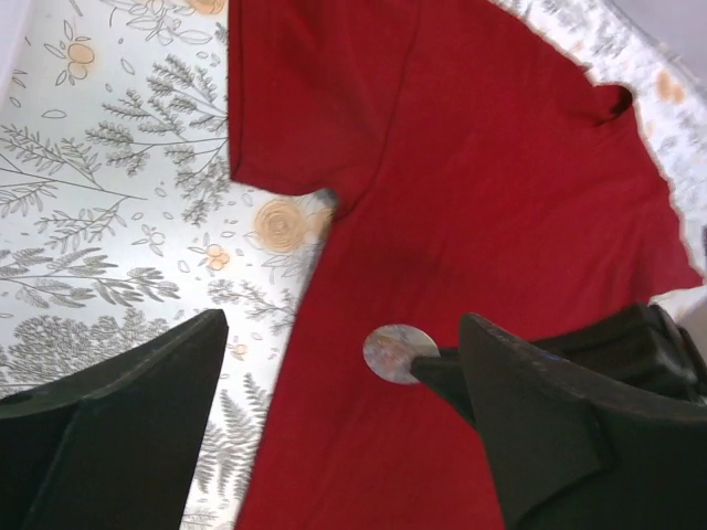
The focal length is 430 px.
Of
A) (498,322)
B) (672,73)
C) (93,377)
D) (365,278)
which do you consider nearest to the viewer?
(93,377)

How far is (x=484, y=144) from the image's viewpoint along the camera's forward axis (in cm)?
40.9

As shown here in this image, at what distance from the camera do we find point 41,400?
0.237 feet

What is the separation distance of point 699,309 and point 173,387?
818 millimetres

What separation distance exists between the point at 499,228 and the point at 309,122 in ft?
0.72

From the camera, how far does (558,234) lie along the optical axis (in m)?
0.47

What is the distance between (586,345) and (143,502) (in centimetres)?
20.6

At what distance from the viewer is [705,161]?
2.117 ft

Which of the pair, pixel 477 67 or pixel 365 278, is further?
pixel 477 67

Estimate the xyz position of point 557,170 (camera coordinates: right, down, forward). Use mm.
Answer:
(230, -107, 465)

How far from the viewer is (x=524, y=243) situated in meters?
0.45

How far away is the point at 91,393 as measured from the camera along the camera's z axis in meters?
0.08

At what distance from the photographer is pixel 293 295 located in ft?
1.06

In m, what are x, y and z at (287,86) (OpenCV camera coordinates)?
(-0.041, -0.131, 0.309)

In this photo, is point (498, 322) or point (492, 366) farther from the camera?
point (498, 322)

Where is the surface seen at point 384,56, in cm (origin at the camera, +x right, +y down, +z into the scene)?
(3.2, -17.1, 34.7)

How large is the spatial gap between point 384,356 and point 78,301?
185mm

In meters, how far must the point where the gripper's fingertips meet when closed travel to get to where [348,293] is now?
0.20

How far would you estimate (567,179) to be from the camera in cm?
47.5

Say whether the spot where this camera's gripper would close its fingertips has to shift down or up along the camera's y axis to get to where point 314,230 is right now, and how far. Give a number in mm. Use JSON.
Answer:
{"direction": "up", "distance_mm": 48}

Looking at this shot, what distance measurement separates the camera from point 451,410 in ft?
1.35

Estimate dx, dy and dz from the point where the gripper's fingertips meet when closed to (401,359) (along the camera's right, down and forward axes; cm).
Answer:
(3.4, 3.5, 10.4)

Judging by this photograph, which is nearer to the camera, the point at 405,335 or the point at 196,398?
the point at 196,398

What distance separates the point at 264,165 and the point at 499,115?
0.813 feet

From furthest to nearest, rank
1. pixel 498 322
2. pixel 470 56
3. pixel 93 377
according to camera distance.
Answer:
pixel 498 322 → pixel 470 56 → pixel 93 377

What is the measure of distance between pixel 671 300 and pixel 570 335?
0.53m

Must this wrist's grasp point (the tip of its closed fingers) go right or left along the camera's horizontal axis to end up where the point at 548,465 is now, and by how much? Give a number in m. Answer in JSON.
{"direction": "right", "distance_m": 0.042}
